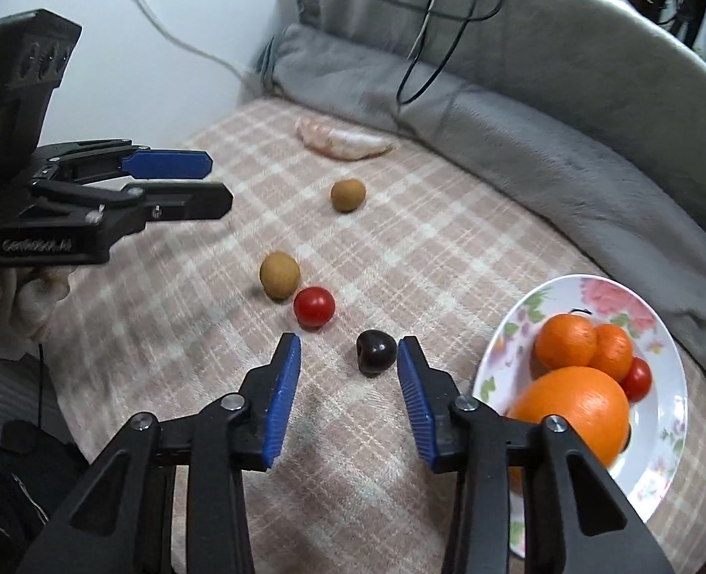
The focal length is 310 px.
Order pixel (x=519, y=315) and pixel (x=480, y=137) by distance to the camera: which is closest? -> Pixel (x=519, y=315)
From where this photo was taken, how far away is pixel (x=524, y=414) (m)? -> ~0.110 metres
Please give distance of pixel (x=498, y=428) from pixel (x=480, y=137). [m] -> ~0.241 metres
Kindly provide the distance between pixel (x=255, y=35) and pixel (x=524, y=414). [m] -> ~0.489 metres
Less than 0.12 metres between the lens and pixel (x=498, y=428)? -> Yes
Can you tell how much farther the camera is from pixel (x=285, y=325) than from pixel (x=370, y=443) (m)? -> ~0.039 metres
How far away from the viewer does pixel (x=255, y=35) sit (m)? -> ~0.308 metres
